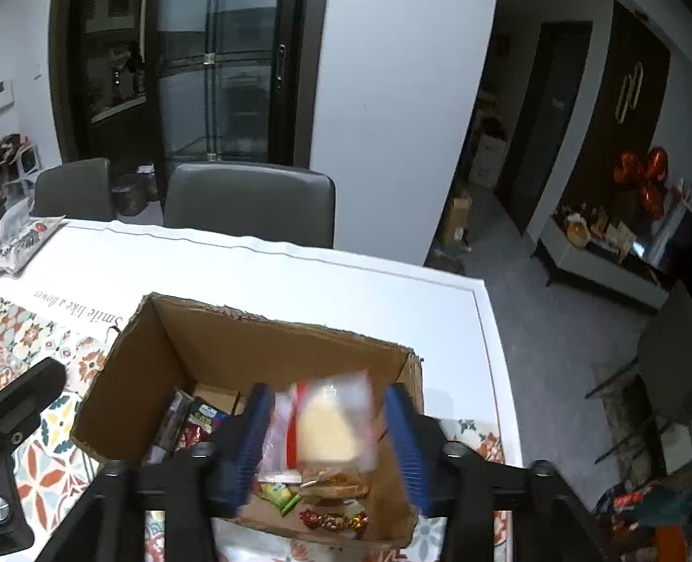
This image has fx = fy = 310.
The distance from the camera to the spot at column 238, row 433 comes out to 8.1 cm.
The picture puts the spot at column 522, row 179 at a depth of 251.7 cm.
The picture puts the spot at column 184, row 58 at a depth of 99.4 cm.
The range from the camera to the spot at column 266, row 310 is 43.9 cm.
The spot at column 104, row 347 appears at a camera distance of 33.6 cm.
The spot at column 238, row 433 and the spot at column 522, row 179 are 315.8 cm apart.
